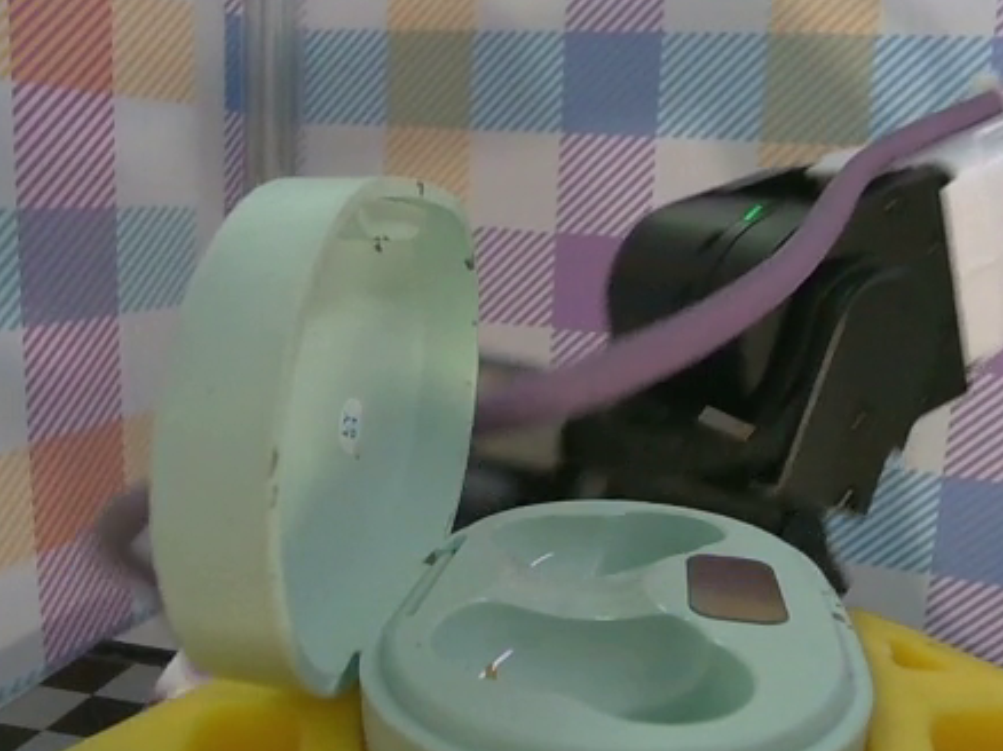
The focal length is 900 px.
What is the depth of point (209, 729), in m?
0.068
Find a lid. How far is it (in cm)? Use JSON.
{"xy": [312, 436], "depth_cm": 7.5}
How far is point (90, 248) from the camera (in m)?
0.707
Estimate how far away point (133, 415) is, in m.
0.767
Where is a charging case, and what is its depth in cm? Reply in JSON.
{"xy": [612, 688], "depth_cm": 7.0}
